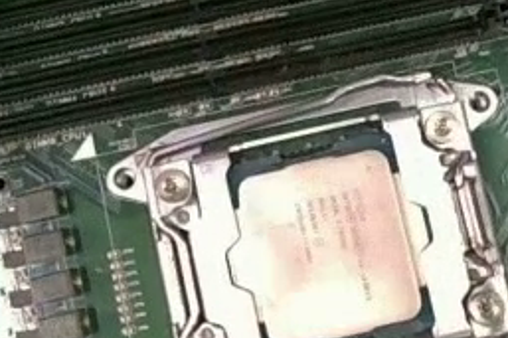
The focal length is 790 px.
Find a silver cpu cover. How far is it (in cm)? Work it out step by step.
Pixel: (354, 242)
Endpoints: (167, 289), (490, 210)
Span in pixels = √((490 - 167)² + (289 - 210)²) = 333 px
Real span ≈ 8.3 cm
Distance from the camera = focal length · real span / span in pixels = 790 · 8.3 / 333 = 19.7 cm
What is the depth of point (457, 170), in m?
0.197
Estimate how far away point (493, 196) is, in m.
0.202
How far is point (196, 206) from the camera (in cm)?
19.8
